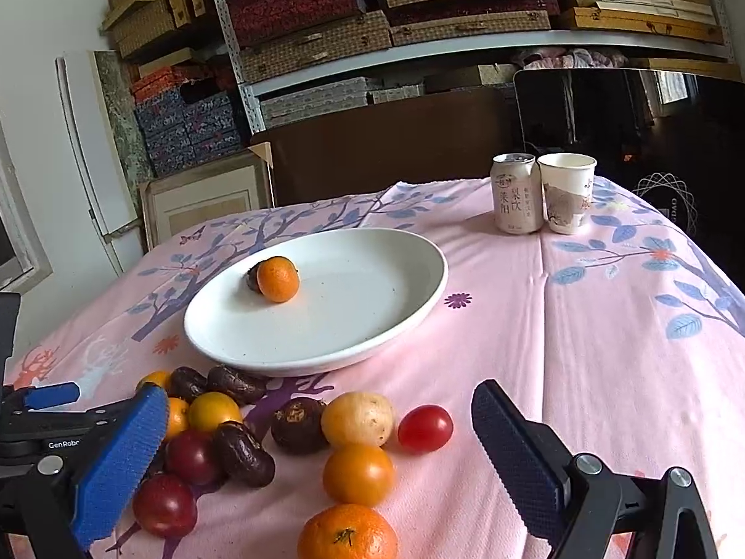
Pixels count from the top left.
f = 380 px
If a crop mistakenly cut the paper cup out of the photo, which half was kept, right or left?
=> Left.
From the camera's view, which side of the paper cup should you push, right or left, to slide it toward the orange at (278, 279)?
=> Right.
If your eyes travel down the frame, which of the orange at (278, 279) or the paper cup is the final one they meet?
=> The orange.
